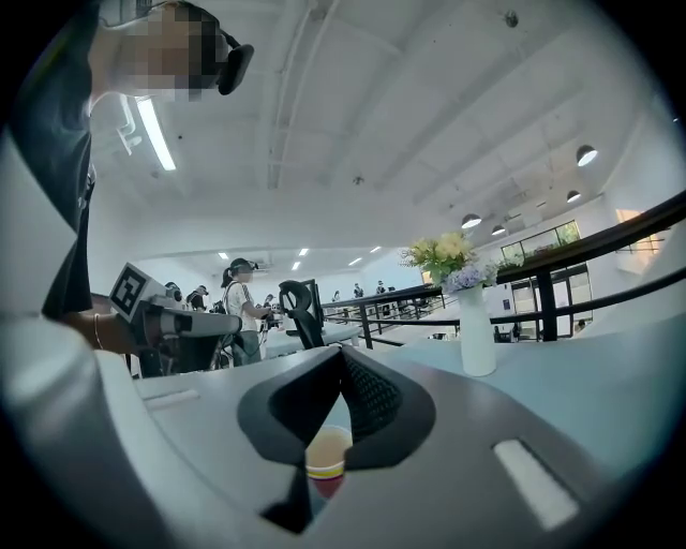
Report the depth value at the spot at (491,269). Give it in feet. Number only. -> 1.0
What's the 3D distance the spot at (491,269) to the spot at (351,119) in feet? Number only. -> 9.6
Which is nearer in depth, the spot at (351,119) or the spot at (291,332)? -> spot at (291,332)
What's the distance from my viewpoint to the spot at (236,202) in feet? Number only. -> 8.6
